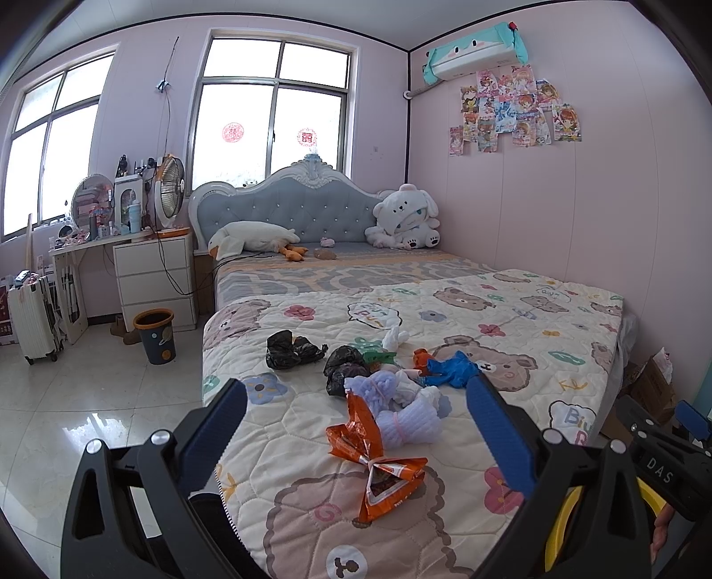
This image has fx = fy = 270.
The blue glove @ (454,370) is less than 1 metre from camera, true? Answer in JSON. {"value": true}
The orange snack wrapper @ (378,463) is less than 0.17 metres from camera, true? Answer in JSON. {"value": false}
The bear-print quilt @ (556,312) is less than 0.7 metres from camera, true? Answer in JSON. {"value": false}
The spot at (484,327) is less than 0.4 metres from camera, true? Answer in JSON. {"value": false}
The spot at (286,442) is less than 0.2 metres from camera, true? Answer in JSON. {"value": false}
